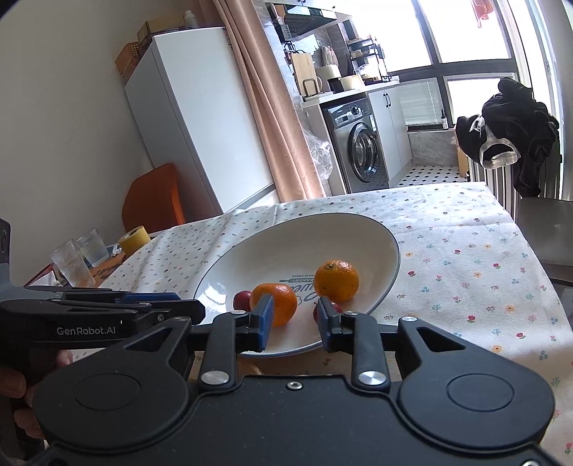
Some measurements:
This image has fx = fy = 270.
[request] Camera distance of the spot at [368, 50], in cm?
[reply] About 213.5 cm from the camera.
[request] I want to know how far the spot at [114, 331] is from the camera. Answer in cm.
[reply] About 11.0 cm.
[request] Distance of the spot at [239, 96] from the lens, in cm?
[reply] The depth is 110.6 cm.
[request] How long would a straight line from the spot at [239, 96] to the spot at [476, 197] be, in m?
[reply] Around 1.113 m, point to point.
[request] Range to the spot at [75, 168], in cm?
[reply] Roughly 101.8 cm.
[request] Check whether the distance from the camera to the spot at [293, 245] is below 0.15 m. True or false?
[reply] False.
